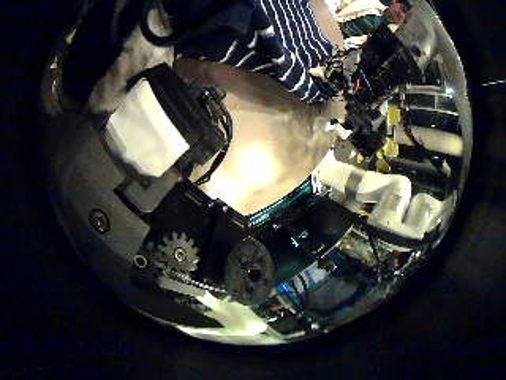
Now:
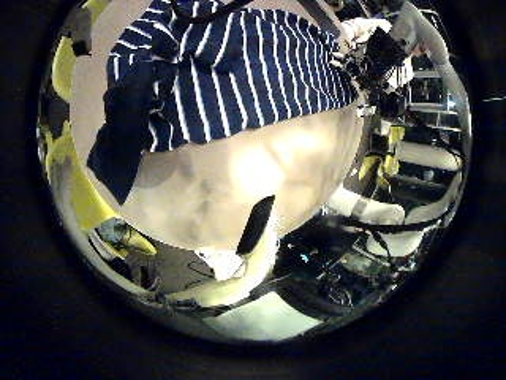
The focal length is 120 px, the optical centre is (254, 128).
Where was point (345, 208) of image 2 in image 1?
[339, 181]
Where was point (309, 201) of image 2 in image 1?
[285, 167]
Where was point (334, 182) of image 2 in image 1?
[318, 148]
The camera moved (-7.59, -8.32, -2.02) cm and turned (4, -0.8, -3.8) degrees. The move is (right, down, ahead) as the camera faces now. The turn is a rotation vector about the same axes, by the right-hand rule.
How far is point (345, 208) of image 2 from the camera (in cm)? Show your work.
In image 1: (339, 181)
Lens distortion: too large to triangulate
Estimated depth ~ 30.6 cm
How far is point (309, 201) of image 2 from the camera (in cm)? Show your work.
In image 1: (285, 167)
Lens distortion: too large to triangulate
Estimated depth ~ 26.3 cm
